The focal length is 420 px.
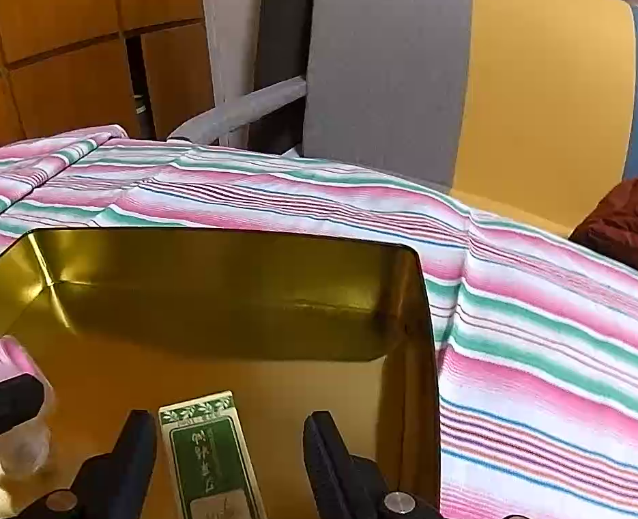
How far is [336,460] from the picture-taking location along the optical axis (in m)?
0.091

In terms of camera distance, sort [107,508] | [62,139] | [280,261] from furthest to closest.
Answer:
[62,139] → [280,261] → [107,508]

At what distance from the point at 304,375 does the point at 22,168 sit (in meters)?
0.511

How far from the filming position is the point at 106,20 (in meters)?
0.882

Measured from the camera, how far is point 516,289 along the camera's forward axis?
29.4 centimetres

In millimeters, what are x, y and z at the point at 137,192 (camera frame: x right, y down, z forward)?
(-182, -73, 399)

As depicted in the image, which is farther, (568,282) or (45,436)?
(568,282)

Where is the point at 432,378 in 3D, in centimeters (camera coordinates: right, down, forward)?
(4.7, 4.6, 16.1)

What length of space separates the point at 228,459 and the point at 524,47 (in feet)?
2.973

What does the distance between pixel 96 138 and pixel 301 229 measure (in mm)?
424

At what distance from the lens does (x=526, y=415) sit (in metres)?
0.203

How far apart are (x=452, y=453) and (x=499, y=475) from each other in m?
0.028

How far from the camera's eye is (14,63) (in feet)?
2.228

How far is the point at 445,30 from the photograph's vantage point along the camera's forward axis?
2.549 ft

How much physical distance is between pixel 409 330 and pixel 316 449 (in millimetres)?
140

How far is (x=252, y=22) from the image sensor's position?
1.212 m

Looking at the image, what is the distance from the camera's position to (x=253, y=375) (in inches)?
8.59

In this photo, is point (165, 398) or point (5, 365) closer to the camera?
point (5, 365)

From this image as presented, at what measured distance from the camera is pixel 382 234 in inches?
13.45

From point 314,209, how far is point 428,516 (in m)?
0.314

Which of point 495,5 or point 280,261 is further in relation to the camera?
point 495,5

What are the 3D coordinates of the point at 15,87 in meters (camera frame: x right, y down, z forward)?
(-0.642, -0.416, 0.702)

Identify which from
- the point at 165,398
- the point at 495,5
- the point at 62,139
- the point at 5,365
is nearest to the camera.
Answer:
the point at 5,365
